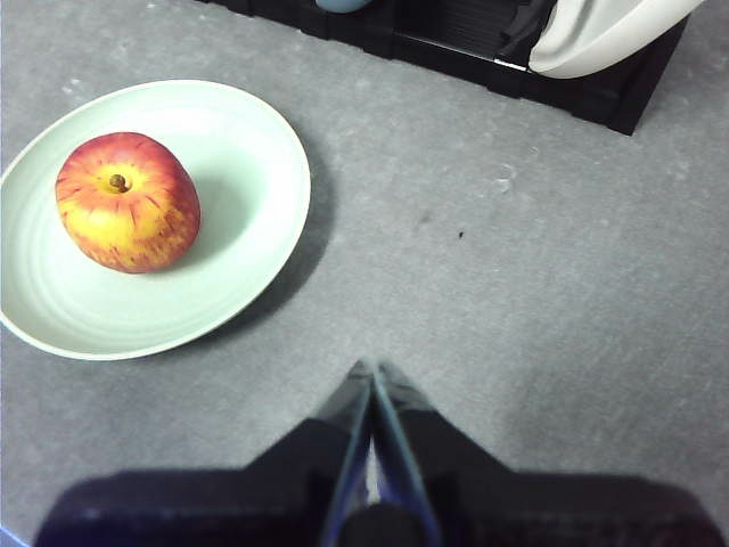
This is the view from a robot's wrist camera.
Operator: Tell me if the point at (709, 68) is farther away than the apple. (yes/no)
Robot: Yes.
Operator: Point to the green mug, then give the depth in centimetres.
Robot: This photo doesn't show any green mug.
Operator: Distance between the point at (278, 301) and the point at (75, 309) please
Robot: 11.3 cm.
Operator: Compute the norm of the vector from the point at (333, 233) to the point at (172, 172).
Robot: 9.9 cm.
